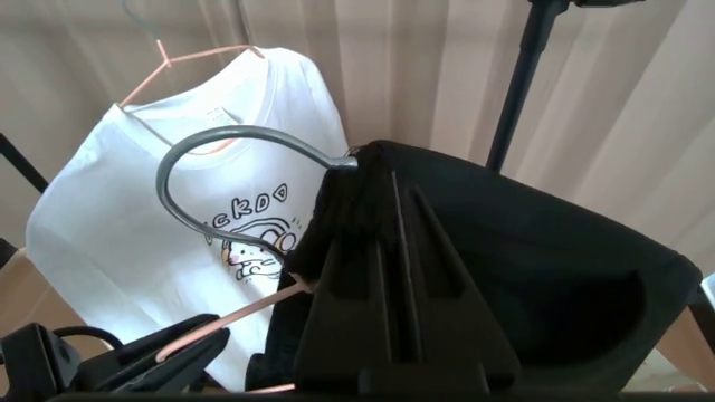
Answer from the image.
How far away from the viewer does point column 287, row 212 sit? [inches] Close to 25.3 in.
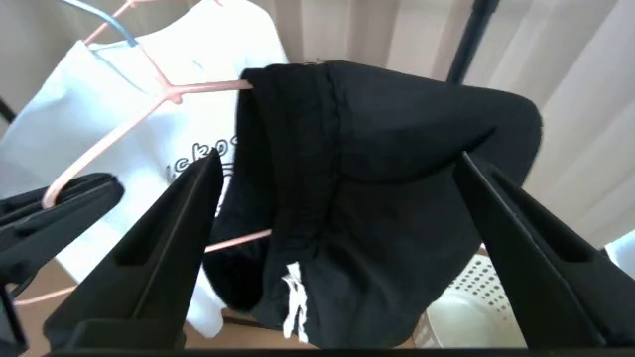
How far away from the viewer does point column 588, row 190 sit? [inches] Close to 41.3 in.
